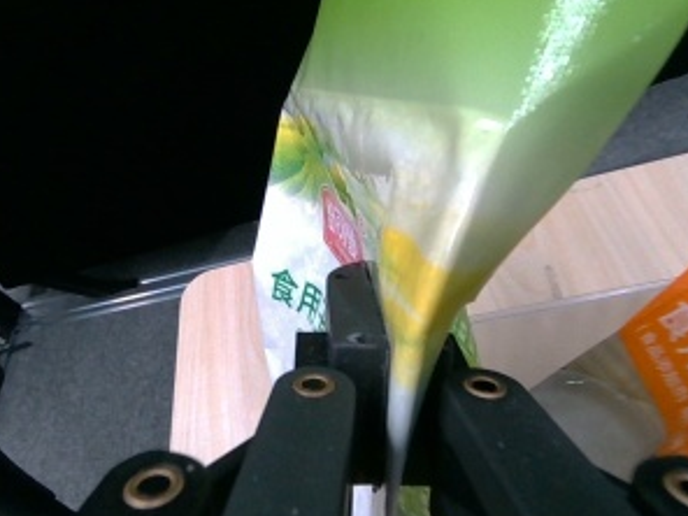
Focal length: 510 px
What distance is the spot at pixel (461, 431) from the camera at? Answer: 6.5 cm.
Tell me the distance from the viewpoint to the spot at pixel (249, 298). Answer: 36.1 cm.
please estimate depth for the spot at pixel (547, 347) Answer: 22.9 cm.
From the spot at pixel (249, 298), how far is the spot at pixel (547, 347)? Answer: 20.7 cm.
